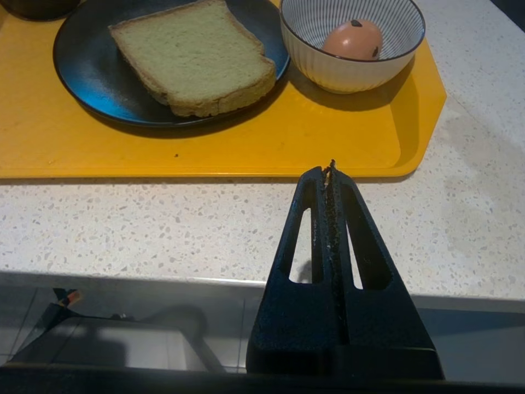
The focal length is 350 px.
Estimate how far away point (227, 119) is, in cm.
29.8
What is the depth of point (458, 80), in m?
0.348
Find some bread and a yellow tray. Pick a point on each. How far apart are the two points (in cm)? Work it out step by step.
Bread: at (193, 53), depth ≈ 27.5 cm
Yellow tray: at (20, 133), depth ≈ 27.4 cm
Difference in the image plane ≈ 14.9 cm
Depth difference = 27.5 − 27.4 = 0.1 cm
Straight-line distance = √(difference in the image plane² + depth difference²) = √(14.9² + 0.1²) = 14.9 cm
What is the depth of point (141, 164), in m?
0.271
